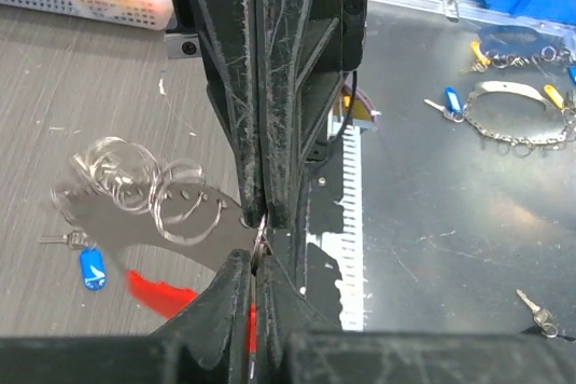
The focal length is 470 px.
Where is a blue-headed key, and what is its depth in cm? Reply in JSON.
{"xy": [90, 268], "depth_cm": 49.5}
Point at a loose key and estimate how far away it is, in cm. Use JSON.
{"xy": [539, 313], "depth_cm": 54.8}
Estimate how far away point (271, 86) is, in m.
0.125
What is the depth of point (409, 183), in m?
0.615
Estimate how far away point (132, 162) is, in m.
0.573
